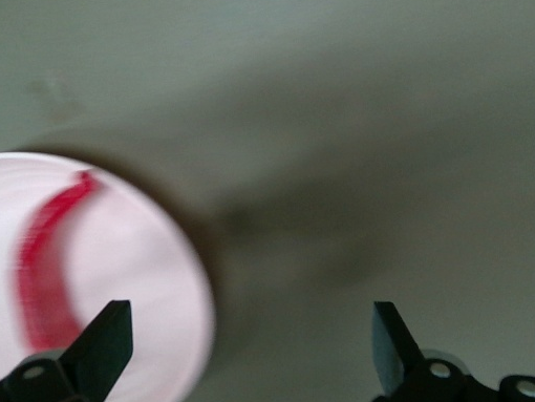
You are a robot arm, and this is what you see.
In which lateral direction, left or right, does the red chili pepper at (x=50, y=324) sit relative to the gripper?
Left.

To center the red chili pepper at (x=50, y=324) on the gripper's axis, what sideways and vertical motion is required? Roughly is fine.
Left by 13 cm and down by 5 cm.

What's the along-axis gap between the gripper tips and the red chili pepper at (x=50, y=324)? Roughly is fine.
9 cm.

